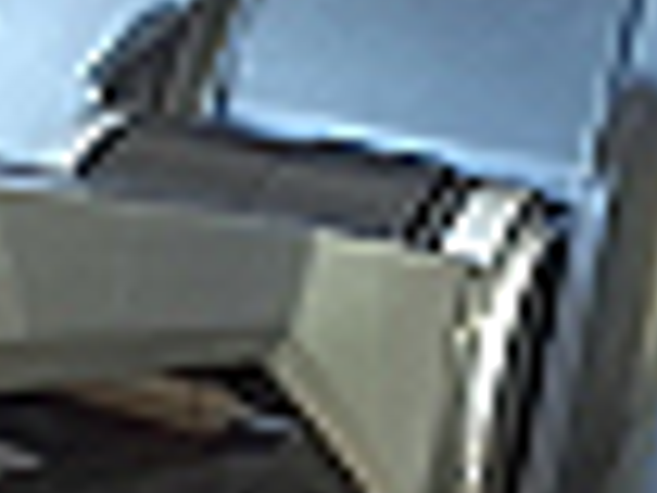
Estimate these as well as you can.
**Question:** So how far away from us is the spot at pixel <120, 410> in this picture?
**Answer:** about 27.6 centimetres

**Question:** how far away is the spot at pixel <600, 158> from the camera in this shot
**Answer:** about 40.7 centimetres

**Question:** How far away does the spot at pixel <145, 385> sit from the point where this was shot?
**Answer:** about 27.7 centimetres

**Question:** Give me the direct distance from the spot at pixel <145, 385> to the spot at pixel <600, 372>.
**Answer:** about 17.5 centimetres

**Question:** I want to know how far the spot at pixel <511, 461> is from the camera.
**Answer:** about 36.3 centimetres

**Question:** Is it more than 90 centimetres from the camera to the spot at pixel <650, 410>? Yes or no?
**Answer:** no

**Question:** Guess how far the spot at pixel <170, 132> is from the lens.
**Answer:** about 40.8 centimetres

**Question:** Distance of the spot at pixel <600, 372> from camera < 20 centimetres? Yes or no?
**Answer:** no

